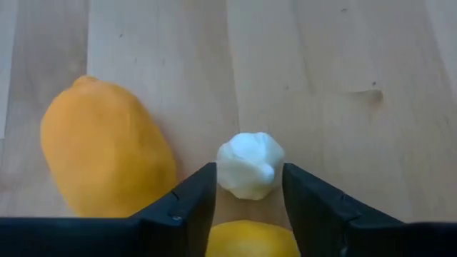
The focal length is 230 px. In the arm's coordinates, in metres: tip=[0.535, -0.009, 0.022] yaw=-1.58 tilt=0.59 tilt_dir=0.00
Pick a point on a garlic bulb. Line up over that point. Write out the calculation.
Garlic bulb: pixel (250, 160)
Spot straight below the gripper: (251, 171)
Error right in the image ≈ -0.001 m
Error up in the image ≈ 0.005 m
Image right, in the arm's axes = (cos(yaw), sin(yaw)) = (cos(-1.58), sin(-1.58)) = (-0.009, -1.000)
Image up, in the arm's axes = (-sin(yaw), cos(yaw)) = (1.000, -0.009)
Move = error right · image right + error up · image up = -0.001 · (-0.009, -1.000) + 0.005 · (1.000, -0.009) = (0.005, 0.001) m
Target = tip + move = (0.535, -0.009) + (0.005, 0.001) = (0.540, -0.008) m
Length of the move = √(0.005² + 0.001²) = 0.005 m
Lined up to begin with (within 0.02 m)? 0.005 < 0.02, so yes
